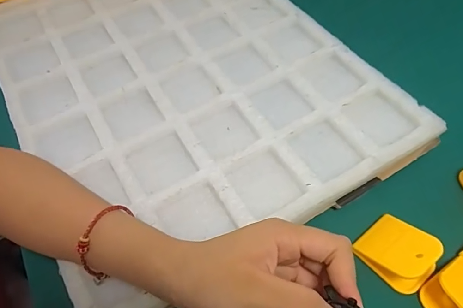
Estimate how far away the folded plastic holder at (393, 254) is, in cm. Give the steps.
Edge pixels: (372, 225), (429, 276)
True size ~ 6.2 cm
Apparent size = sqrt((429 - 372)**2 + (276 - 225)**2) = 76 px
Focal length ~ 370 px
Distance from the camera = focal length * true size / apparent size = 370 * 6.2 / 76 = 30.2 cm
